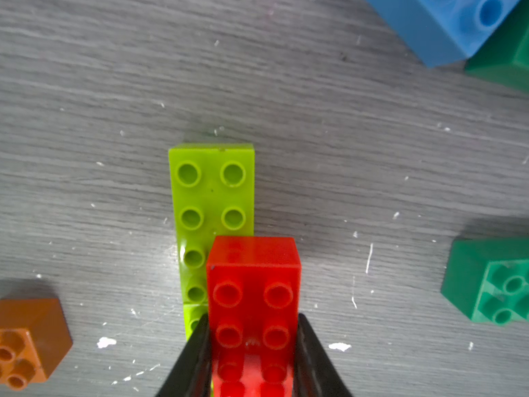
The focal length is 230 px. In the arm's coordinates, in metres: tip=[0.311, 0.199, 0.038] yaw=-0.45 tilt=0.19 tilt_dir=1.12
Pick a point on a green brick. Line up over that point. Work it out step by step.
Green brick: pixel (512, 63)
Where the gripper would land: (256, 324)
Error right in the image ≈ 0.086 m
Error up in the image ≈ 0.093 m
Image right, in the arm's axes = (cos(yaw), sin(yaw)) = (cos(-0.45), sin(-0.45)) = (0.900, -0.435)
Image up, in the arm's axes = (-sin(yaw), cos(yaw)) = (0.435, 0.900)
Move = error right × image right + error up × image up = 0.086 × (0.900, -0.435) + 0.093 × (0.435, 0.900) = (0.118, 0.046) m
Goal = tip + move = (0.311, 0.199) + (0.118, 0.046) = (0.429, 0.245) m
Distance to move = √(0.118² + 0.046²) = 0.127 m
Lined up before the move (within 0.02 m)? 0.127 ≥ 0.02, so no
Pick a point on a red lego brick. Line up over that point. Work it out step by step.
Red lego brick: pixel (254, 266)
Where the gripper would land: (256, 324)
Error right in the image ≈ -0.001 m
Error up in the image ≈ 0.032 m
Image right, in the arm's axes = (cos(yaw), sin(yaw)) = (cos(-0.45), sin(-0.45)) = (0.900, -0.435)
Image up, in the arm's axes = (-sin(yaw), cos(yaw)) = (0.435, 0.900)
Move = error right × image right + error up × image up = -0.001 × (0.900, -0.435) + 0.032 × (0.435, 0.900) = (0.013, 0.029) m
Goal = tip + move = (0.311, 0.199) + (0.013, 0.029) = (0.324, 0.228) m
Distance to move = √(0.013² + 0.029²) = 0.032 m
Lined up before the move (within 0.02 m)? 0.032 ≥ 0.02, so no
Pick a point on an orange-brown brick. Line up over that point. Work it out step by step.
Orange-brown brick: pixel (17, 342)
Where the gripper would land: (256, 324)
Error right in the image ≈ -0.111 m
Error up in the image ≈ -0.017 m
Image right, in the arm's axes = (cos(yaw), sin(yaw)) = (cos(-0.45), sin(-0.45)) = (0.900, -0.435)
Image up, in the arm's axes = (-sin(yaw), cos(yaw)) = (0.435, 0.900)
Move = error right × image right + error up × image up = -0.111 × (0.900, -0.435) + (-0.017) × (0.435, 0.900) = (-0.107, 0.033) m
Goal = tip + move = (0.311, 0.199) + (-0.107, 0.033) = (0.204, 0.232) m
Distance to move = √((-0.107)² + 0.033²) = 0.112 m
Lined up before the move (within 0.02 m)? 0.112 ≥ 0.02, so no
